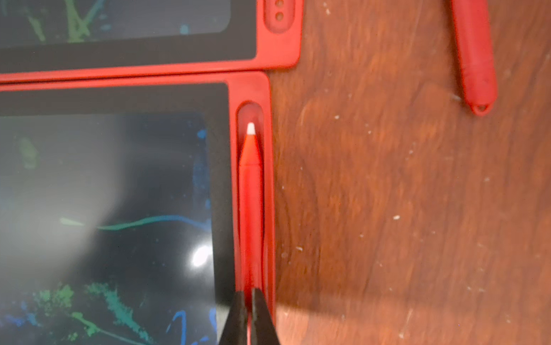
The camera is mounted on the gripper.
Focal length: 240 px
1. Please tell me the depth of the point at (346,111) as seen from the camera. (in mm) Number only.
88
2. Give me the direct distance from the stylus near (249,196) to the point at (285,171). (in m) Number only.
0.016
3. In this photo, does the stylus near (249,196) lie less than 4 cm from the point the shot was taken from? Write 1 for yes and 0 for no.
0
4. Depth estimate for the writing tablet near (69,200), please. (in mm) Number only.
96
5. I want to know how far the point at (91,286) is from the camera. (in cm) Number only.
10.4
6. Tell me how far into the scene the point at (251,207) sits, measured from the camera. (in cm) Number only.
9.1
